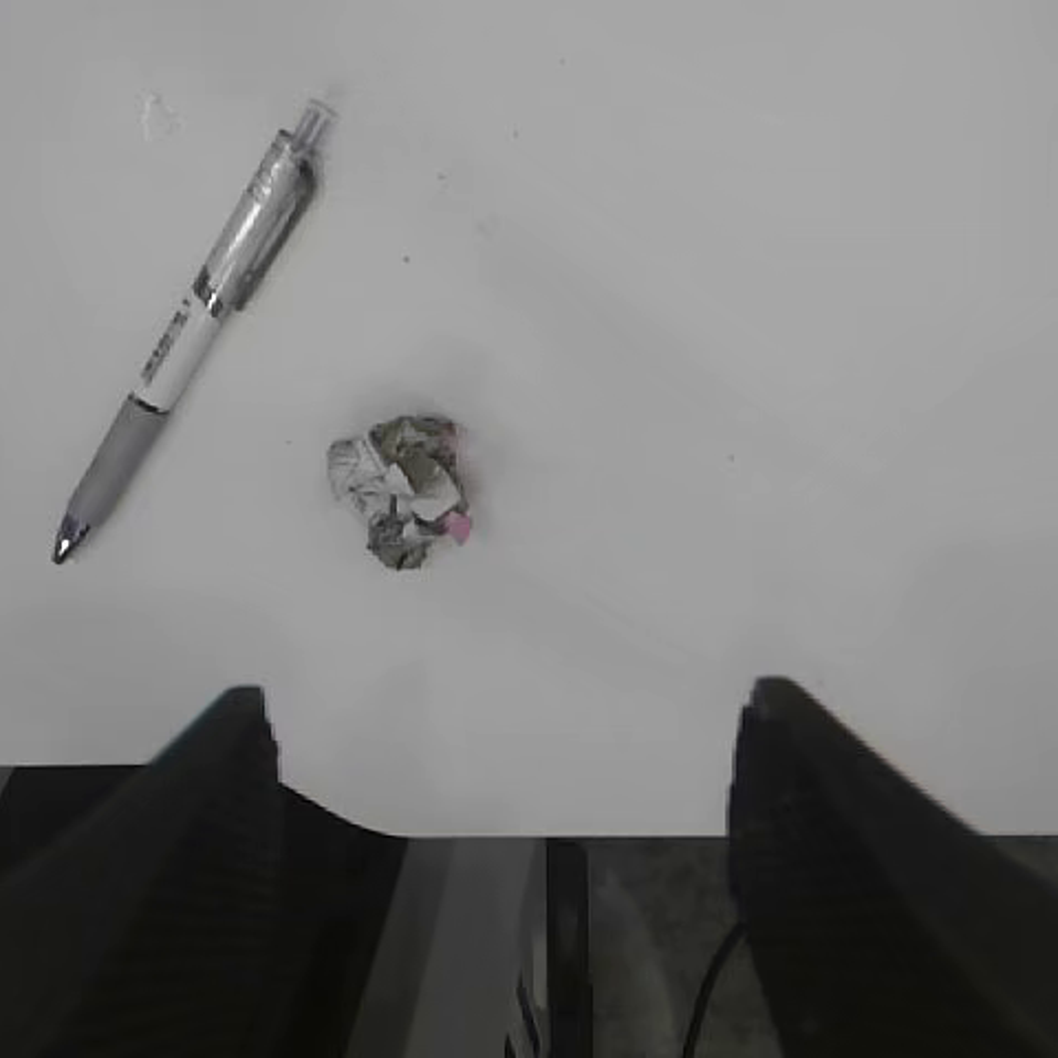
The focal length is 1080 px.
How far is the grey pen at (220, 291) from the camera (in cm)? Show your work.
True size: about 14.7 cm
Edges: (67, 557), (327, 108)
Size in pixels = sqrt((327 - 67)^2 + (557 - 108)^2) = 519 px
Depth = focal length * true size / size in pixels = 1080 * 14.7 / 519 = 30.6 cm
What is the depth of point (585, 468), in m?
0.307
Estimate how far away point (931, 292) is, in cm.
29.4
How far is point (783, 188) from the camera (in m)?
0.292
